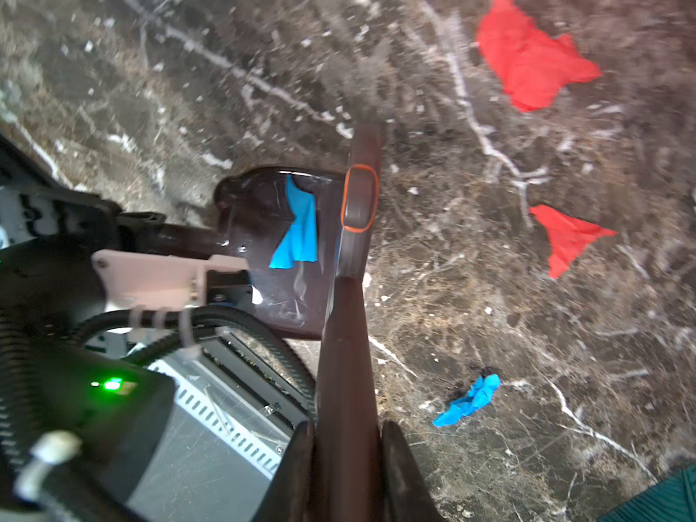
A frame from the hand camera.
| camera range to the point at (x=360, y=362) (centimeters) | 10.5 |
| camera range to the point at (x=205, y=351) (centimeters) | 36.2 |
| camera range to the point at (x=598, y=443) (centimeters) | 35.4 |
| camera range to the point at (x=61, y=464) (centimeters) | 9.1 |
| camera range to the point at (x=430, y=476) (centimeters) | 38.2 |
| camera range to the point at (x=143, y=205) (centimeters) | 32.0 |
